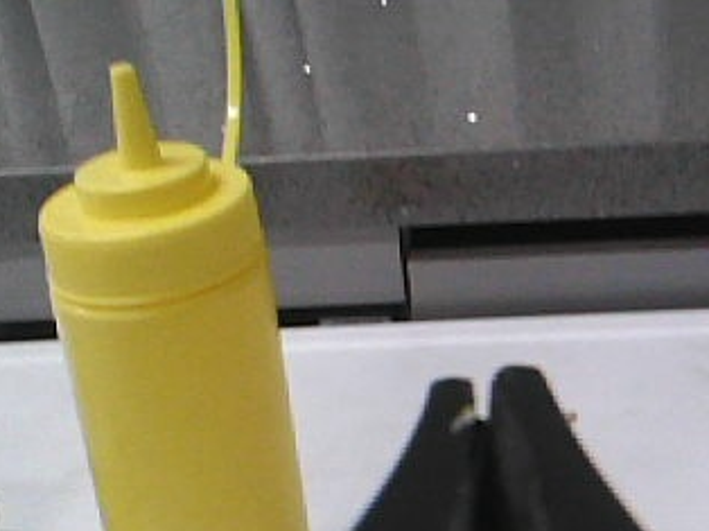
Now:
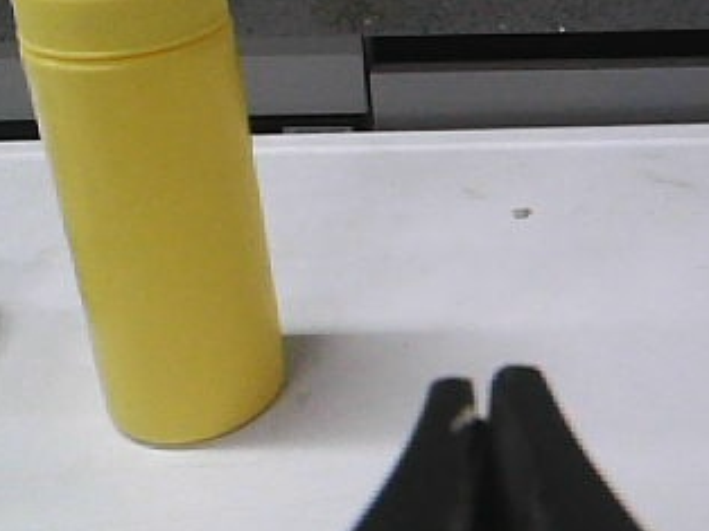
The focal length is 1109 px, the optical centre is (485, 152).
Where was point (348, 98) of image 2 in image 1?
[386, 286]
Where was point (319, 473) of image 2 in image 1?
out of view
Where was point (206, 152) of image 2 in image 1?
[237, 395]
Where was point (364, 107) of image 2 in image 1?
[402, 296]
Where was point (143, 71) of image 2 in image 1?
[172, 324]
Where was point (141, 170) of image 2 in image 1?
[169, 424]
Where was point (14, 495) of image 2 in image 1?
out of view
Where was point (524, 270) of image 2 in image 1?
hidden
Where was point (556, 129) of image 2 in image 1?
[600, 314]
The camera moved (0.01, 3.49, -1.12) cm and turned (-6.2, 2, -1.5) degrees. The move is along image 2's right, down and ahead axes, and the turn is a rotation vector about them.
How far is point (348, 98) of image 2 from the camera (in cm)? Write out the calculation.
Match in image 1: (386, 286)
Lens distortion: small
With the camera's turn undone = (386, 286) rotated by (6.2, -2, 1.5) degrees = (346, 162)
Parallax in y = 162 - 98 = 64 px
Pixels from centre = 162 - 152 = 10 px
Depth = (focal length · move down - pixels from centre · move ahead) / parallax = (1109 · 3.49 - 10 · (-1.12)) / 64 = (3870.41 - (-11.2)) / 64 = 3881.61 / 64 = 60.7 cm
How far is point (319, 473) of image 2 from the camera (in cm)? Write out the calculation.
Match in image 1: out of view, so can't triangulate
Estimated depth ≈ 36.9 cm
